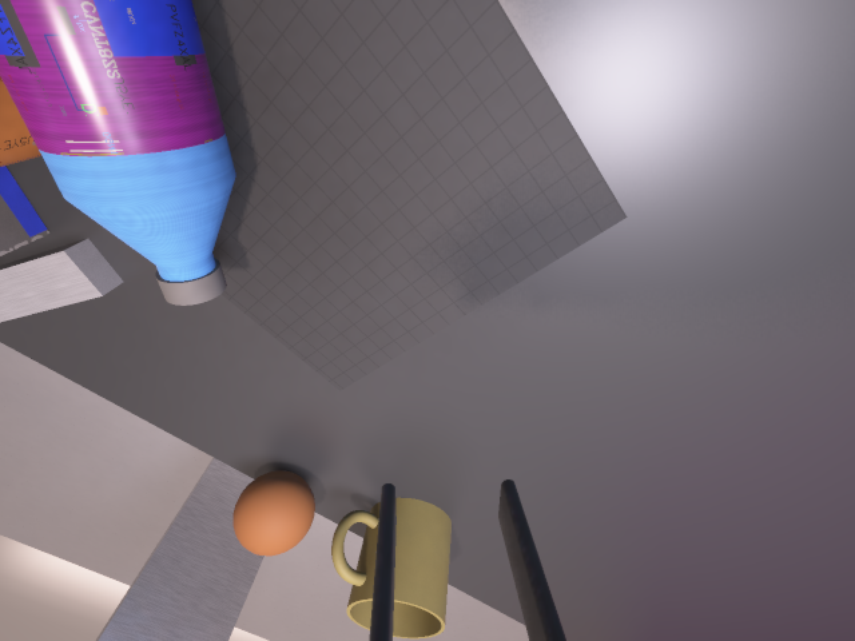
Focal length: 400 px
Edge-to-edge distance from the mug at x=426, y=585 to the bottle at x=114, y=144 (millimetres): 227 mm
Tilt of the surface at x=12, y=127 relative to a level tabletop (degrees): 90 degrees
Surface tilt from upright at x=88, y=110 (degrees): 69 degrees
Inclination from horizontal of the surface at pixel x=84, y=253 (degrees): 90 degrees
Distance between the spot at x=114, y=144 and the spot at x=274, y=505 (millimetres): 277 mm
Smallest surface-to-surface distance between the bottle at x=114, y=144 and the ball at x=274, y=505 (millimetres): 193 mm
